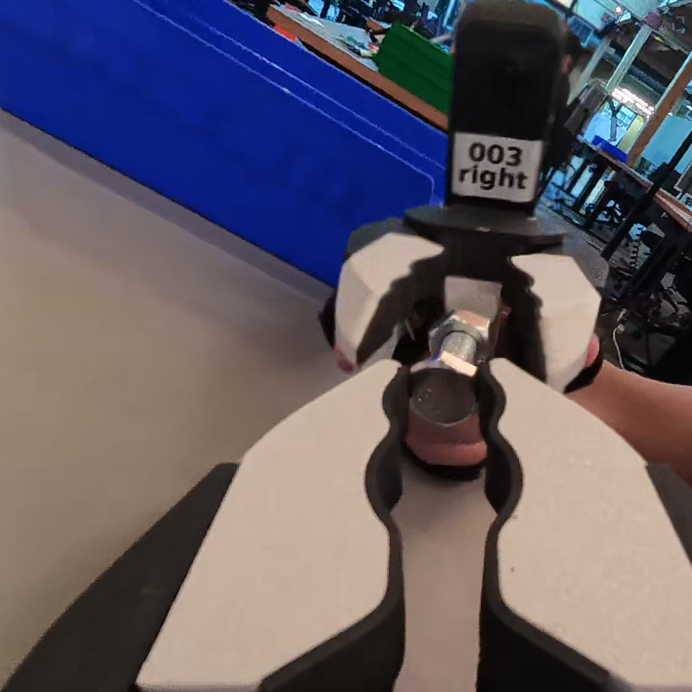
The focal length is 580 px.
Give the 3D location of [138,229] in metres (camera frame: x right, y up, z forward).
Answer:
(-0.114, 0.067, 0.382)

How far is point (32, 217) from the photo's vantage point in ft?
1.13

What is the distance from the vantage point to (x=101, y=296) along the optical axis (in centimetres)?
30.9

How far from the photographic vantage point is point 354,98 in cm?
55.7

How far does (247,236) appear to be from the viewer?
0.43 m

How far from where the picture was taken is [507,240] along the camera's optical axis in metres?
0.23

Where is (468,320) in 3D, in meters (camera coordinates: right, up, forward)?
(0.033, 0.006, 0.143)

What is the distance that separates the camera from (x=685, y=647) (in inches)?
2.22

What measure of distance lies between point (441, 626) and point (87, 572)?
0.406 feet

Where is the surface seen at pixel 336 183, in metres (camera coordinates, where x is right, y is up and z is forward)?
(0.001, 0.102, 0.387)

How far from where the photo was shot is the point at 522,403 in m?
0.10

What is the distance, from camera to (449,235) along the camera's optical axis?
9.52 inches

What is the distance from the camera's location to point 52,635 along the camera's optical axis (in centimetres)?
7.2
